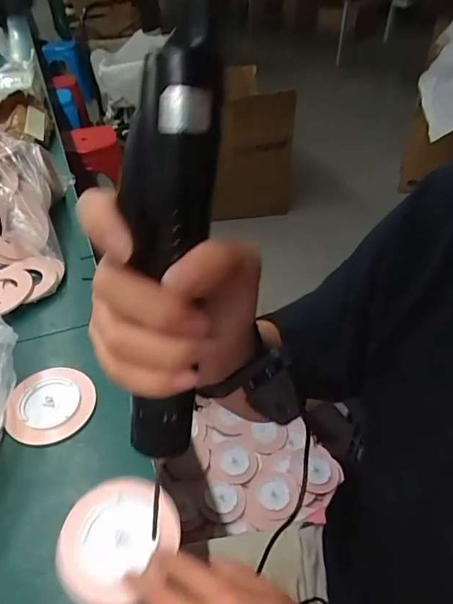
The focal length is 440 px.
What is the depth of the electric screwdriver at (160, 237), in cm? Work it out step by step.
Edges: (182, 28), (141, 452)
Physical span parallel to the image plane ≈ 20.8 cm
Span in pixels = √((182 - 141)² + (452 - 28)²) = 426 px
Depth = focal length × physical span / span in pixels = 440 × 20.8 / 426 = 21.5 cm
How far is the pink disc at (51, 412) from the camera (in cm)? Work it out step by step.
Edges: (6, 405), (96, 404)
Physical span parallel to the image plane ≈ 10.2 cm
Span in pixels = √((96 - 6)² + (405 - 404)²) = 90 px
Depth = focal length × physical span / span in pixels = 440 × 10.2 / 90 = 49.9 cm
